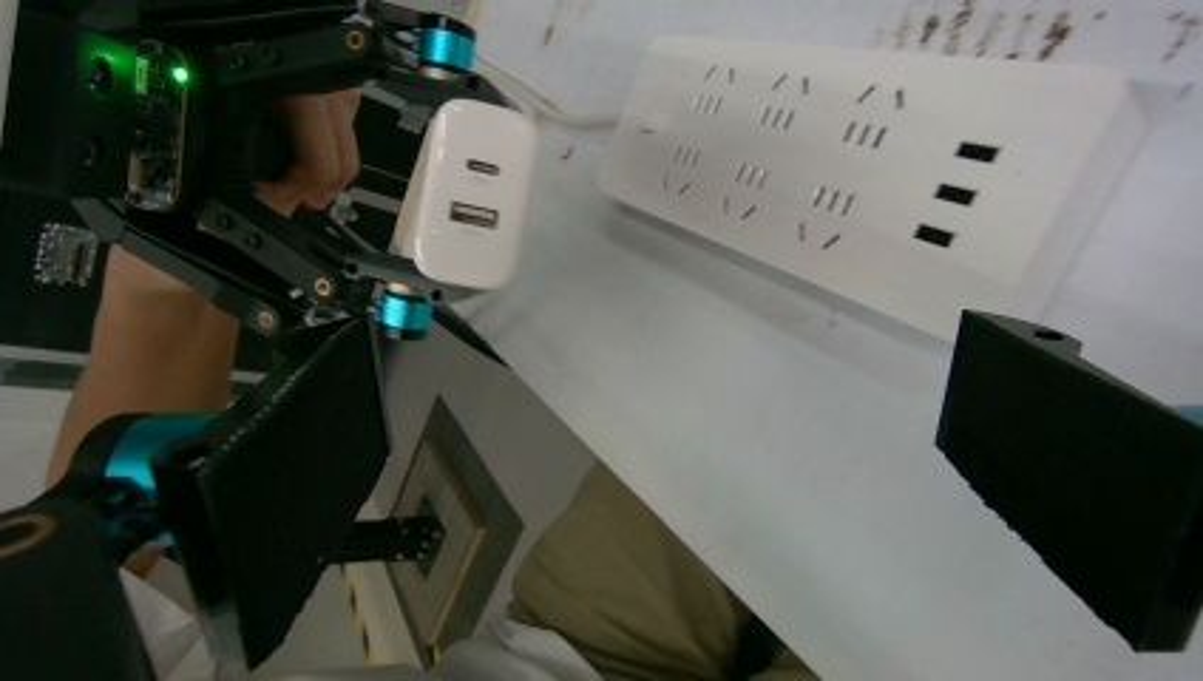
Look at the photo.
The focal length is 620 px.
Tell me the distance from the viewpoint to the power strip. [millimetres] 206
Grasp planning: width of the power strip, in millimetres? 83
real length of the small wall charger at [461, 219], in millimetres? 49
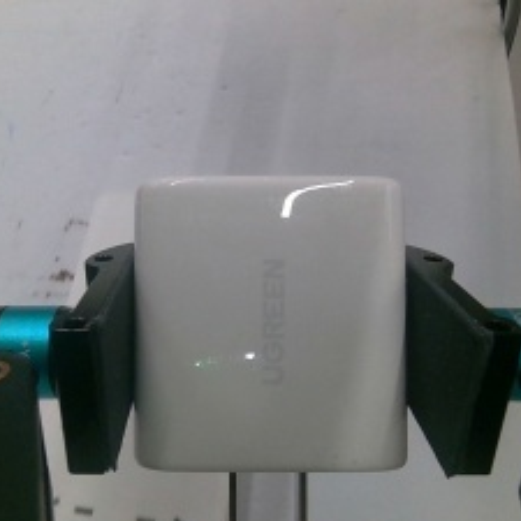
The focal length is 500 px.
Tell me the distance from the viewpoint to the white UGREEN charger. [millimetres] 83
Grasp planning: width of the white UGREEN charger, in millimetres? 46
